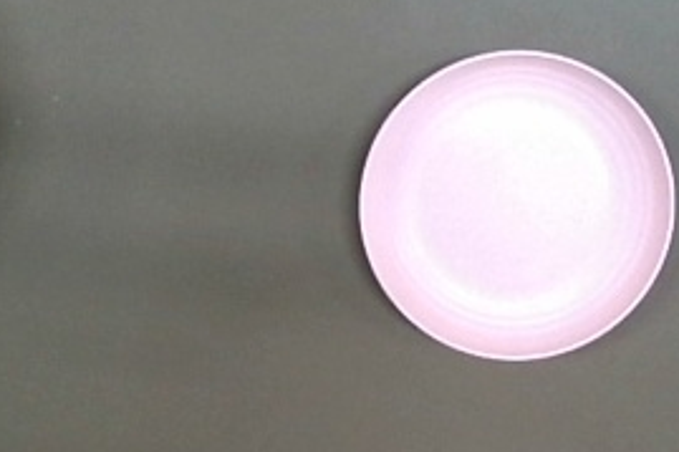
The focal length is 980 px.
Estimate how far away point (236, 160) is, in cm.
63.0
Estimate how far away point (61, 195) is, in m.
0.63
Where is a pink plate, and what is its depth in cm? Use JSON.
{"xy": [516, 175], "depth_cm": 62.6}
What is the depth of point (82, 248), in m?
0.64
